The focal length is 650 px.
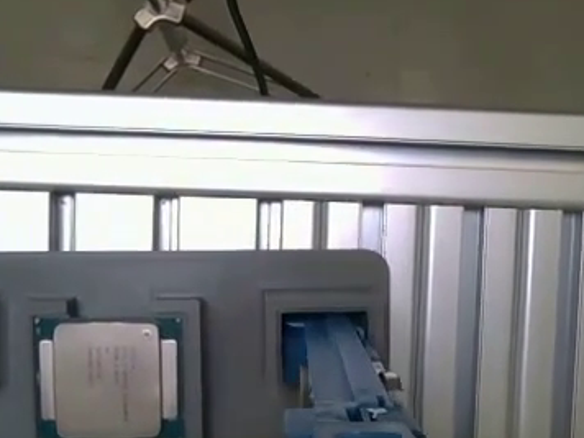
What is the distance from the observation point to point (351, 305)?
23.7 cm

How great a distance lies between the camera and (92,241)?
250 mm

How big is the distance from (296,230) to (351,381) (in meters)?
0.102

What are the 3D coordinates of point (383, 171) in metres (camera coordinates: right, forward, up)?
(0.036, 0.260, 0.018)

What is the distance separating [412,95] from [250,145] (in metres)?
0.919

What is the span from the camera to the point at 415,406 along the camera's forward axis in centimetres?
25.1

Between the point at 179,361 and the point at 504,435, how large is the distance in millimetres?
134

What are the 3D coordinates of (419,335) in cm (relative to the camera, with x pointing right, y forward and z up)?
(5.0, 25.5, -4.6)

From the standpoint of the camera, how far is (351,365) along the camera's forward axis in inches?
6.88

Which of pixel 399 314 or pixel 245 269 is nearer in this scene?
pixel 245 269

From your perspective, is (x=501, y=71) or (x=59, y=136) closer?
(x=59, y=136)

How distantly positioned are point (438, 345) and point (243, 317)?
0.267ft

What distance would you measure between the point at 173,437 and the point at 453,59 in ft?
3.391

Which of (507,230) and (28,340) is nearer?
(28,340)

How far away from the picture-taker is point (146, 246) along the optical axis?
25.0 cm

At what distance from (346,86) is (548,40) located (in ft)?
1.198

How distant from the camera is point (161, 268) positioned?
9.11 inches

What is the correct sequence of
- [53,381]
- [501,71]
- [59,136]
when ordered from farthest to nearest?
[501,71], [59,136], [53,381]

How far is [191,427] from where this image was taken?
22.2 centimetres

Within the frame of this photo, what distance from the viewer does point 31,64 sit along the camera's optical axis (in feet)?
3.582

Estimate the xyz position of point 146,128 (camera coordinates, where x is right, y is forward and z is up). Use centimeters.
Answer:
(-5.6, 25.6, 3.4)

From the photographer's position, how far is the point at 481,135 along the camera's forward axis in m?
0.264

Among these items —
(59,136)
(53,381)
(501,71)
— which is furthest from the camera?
(501,71)
